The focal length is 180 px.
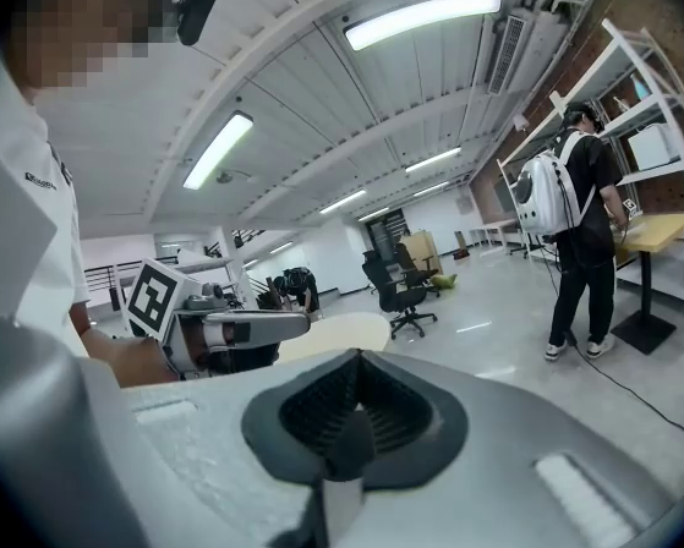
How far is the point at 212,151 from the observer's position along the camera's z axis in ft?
4.30

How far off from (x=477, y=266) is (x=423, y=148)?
2.81 metres

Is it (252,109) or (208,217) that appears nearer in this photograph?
(252,109)

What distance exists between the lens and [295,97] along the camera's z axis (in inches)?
53.65

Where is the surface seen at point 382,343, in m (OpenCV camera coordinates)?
(0.160, 0.282, 0.717)

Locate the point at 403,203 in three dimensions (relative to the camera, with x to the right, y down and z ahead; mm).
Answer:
(1697, -1973, 4760)

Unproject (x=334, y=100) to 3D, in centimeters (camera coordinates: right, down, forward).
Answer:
(-12.8, -186.8, 153.7)

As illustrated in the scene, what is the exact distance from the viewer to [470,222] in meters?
4.34

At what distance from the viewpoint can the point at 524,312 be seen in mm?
1347

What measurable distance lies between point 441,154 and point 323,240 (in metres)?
3.51

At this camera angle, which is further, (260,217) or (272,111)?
(260,217)

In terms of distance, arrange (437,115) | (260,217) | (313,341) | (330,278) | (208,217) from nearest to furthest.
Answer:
(313,341) → (437,115) → (208,217) → (260,217) → (330,278)

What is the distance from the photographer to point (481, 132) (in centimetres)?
258.6

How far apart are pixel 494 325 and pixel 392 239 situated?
3788 millimetres

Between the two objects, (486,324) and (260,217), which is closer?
(486,324)

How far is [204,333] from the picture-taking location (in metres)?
0.16

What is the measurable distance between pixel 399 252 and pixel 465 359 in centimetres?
194.9

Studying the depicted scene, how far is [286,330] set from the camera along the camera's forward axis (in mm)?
182

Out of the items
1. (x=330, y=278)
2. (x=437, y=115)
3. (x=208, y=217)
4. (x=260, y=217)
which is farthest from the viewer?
(x=330, y=278)

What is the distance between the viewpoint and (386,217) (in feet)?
15.94

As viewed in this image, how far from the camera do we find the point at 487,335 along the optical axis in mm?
1391

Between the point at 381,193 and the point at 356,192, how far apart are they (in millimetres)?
1225

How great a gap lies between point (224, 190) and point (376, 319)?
3004 millimetres
